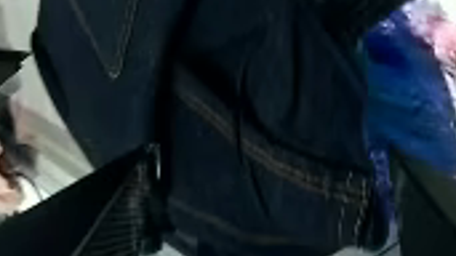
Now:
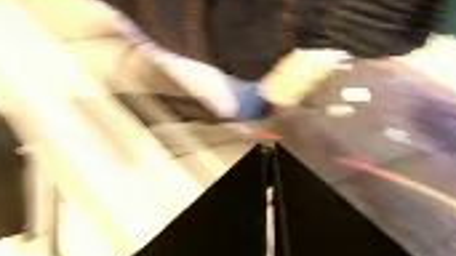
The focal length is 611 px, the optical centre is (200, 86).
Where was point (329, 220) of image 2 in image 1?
on the gripper
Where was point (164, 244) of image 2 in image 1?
on the gripper
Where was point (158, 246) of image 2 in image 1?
on the gripper
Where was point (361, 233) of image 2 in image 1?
on the gripper
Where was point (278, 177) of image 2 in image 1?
on the gripper
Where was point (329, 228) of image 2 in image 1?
on the gripper
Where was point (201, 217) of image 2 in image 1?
on the gripper
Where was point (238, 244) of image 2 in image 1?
on the gripper
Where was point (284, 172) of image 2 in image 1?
on the gripper
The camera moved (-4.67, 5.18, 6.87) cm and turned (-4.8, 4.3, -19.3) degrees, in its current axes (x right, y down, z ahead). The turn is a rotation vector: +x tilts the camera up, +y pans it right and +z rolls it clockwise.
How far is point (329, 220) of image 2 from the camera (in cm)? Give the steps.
Match in image 1: it moves with the camera, so can't triangulate
Depth ≈ 11.7 cm
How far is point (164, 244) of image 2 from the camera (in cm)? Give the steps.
Match in image 1: it moves with the camera, so can't triangulate
Depth ≈ 10.8 cm
